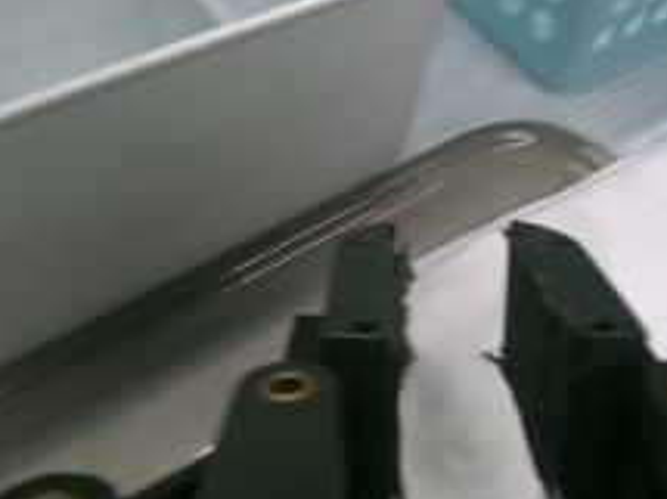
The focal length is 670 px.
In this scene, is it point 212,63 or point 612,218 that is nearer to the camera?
point 212,63

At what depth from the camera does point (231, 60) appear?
121mm

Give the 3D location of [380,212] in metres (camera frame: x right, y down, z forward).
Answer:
(0.014, -0.011, 0.190)

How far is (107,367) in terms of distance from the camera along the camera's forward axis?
0.16 metres

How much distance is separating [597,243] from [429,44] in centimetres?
7.3

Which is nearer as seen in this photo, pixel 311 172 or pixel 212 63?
pixel 212 63

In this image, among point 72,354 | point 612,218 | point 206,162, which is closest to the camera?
point 206,162

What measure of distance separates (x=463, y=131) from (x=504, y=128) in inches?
0.51

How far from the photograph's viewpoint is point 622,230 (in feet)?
0.61

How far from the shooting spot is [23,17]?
0.582 feet

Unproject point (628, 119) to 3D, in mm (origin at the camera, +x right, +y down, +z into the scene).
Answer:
(100, -44, 220)

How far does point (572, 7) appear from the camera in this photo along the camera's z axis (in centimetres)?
19.7

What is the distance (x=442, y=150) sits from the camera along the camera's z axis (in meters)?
0.20

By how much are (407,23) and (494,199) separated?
69 millimetres

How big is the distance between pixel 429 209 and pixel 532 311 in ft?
0.35

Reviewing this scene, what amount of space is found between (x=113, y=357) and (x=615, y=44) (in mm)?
183

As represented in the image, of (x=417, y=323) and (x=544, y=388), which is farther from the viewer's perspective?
(x=417, y=323)

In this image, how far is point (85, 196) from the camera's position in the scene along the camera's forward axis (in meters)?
0.13

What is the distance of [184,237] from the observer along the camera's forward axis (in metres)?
0.16

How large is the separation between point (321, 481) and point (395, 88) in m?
0.12

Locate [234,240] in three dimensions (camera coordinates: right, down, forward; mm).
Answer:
(-25, -2, 173)

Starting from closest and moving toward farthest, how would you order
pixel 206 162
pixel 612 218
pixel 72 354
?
pixel 206 162
pixel 72 354
pixel 612 218

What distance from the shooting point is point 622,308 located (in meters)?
0.08
